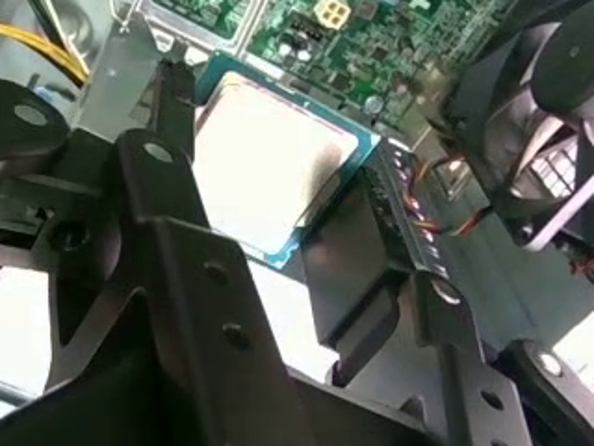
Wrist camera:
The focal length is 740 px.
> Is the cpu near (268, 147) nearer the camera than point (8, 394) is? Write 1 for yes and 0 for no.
1
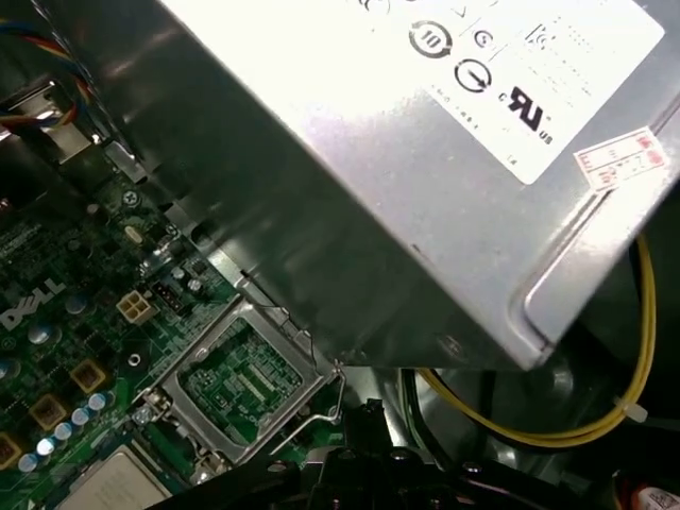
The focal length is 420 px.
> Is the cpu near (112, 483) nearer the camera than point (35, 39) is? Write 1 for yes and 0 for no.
0
